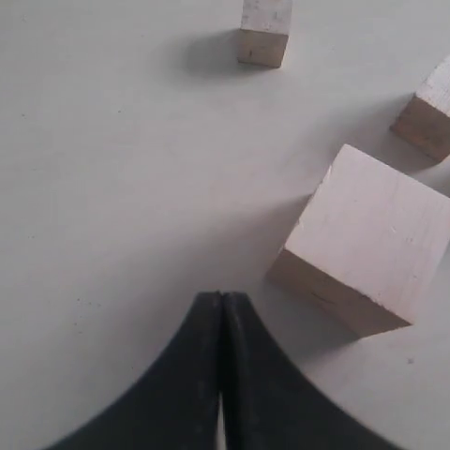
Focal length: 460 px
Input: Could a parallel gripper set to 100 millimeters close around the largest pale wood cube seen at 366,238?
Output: yep
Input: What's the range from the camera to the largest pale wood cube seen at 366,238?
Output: Approximately 258 millimeters.
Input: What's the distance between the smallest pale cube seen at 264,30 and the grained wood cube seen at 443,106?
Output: Around 145 millimeters.
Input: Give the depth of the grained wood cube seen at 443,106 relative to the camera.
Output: Depth: 334 millimeters.
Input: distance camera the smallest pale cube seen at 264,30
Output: The smallest pale cube seen at 264,30 sits about 364 millimeters away.
